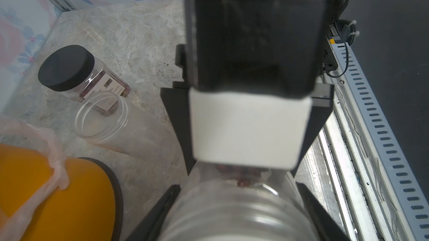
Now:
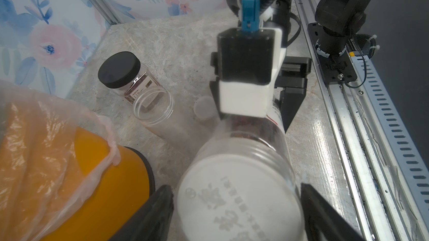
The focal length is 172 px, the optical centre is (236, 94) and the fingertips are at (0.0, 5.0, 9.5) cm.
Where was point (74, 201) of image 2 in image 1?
out of view
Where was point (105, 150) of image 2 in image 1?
[46, 173]
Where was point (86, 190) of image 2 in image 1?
[10, 235]
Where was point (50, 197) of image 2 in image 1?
out of view
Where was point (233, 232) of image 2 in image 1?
out of view
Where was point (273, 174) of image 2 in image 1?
out of view
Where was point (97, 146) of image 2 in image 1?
[37, 167]
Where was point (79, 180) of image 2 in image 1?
out of view
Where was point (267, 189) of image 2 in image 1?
out of view
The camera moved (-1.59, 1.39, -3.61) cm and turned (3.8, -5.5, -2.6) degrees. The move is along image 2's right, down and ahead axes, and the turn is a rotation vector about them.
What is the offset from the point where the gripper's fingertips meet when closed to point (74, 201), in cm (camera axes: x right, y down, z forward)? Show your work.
Same point in image 1: out of view, so can't triangulate
Depth ~ 18.2 cm
Right of the camera ~ -17.3 cm
Down from the camera ~ 10.7 cm
Offset = (right, down, depth) - fingertips = (-17.3, 10.7, 18.2) - (0.0, 5.0, 9.5) = (-17.3, 5.7, 8.7) cm
Between the fingers? no
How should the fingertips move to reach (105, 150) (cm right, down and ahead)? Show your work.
Same point in image 1: (46, 173)
Lens distortion: small
Without the rotation = (46, 173) rotated by (-3.8, 5.5, 2.6) degrees = (71, 171)
Parallax in x = 71 - 105 = -34 px
Pixels from centre = 71 - 236 = -165 px
Depth = (focal length * move right - pixels from centre * move ahead) / parallax = (172 * (-1.59) - (-165) * (-3.61)) / (-34) = (-273.48 - 595.65) / (-34) = -869.13 / (-34) = 25.6 cm
Right of the camera ~ -19.7 cm
Down from the camera ~ 7.9 cm
Offset = (right, down, depth) - fingertips = (-19.7, 7.9, 25.6) - (0.0, 5.0, 9.5) = (-19.7, 2.9, 16.1) cm
Between the fingers? no
